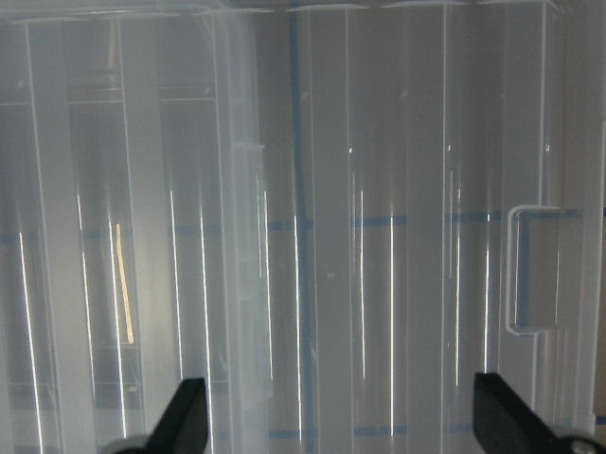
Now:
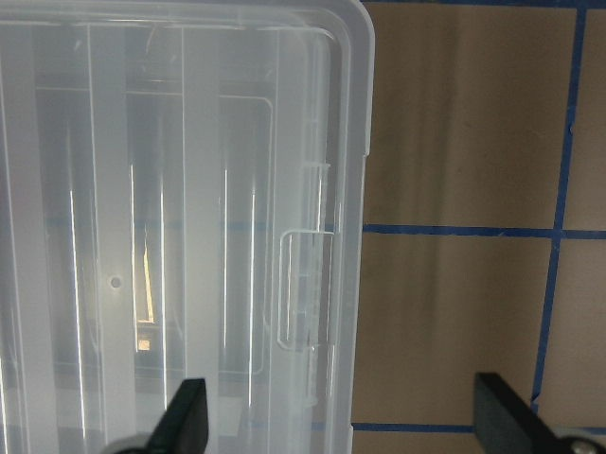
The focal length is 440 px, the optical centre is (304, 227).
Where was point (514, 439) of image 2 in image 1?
on the gripper
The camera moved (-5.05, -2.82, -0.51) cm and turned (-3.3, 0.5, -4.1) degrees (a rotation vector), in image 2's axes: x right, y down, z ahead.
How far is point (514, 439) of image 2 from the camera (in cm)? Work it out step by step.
In image 1: it moves with the camera, so can't triangulate
Depth by eye ≈ 11.7 cm
